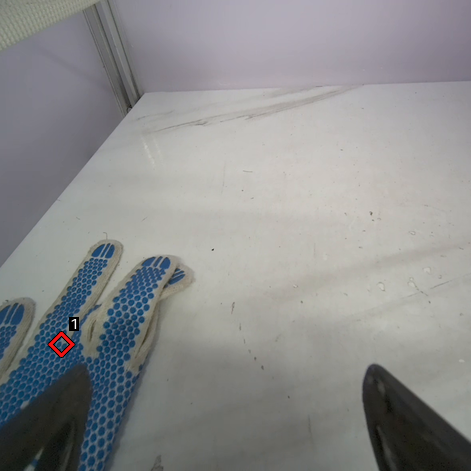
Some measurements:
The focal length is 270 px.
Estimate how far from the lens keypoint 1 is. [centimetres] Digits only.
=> 17.0
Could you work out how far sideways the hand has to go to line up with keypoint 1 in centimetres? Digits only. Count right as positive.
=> -10.4
